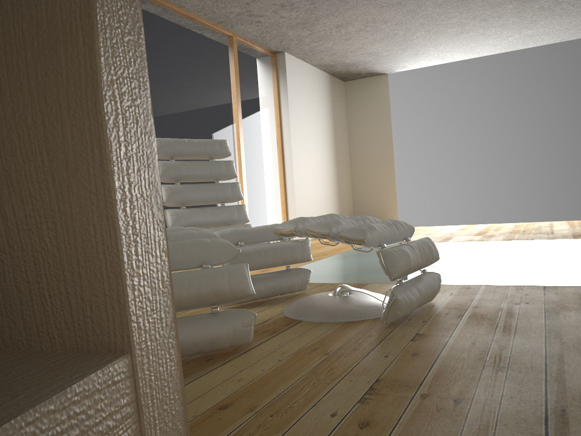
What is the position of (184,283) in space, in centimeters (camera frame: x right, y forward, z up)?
(-35, 165, -27)

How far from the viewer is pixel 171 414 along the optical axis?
0.89 feet

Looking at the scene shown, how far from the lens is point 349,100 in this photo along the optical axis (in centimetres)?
830

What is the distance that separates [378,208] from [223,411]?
23.2 feet

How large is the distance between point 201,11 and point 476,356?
4.40 metres

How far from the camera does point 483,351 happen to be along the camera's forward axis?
1573 millimetres

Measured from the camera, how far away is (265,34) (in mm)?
5763

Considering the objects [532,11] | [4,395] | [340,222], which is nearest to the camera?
[4,395]

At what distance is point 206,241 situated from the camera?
1.84 metres

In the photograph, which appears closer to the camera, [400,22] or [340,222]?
[340,222]

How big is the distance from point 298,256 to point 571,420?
5.62 ft

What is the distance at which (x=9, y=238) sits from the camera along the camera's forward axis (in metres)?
0.25

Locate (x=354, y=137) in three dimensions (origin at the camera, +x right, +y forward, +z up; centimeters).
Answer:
(105, 828, 107)

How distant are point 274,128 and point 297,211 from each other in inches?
43.1

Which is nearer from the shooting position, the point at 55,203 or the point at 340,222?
the point at 55,203

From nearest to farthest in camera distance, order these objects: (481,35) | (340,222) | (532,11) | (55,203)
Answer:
(55,203) < (340,222) < (532,11) < (481,35)

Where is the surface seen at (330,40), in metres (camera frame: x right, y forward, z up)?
(0.49, 6.11, 1.98)

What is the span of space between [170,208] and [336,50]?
3.31 m

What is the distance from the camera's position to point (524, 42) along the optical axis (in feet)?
22.3

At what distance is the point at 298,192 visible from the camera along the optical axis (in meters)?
6.54

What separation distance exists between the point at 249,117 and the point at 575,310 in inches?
174

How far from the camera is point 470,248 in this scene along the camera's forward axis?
4424 mm

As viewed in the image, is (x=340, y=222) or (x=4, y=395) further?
(x=340, y=222)
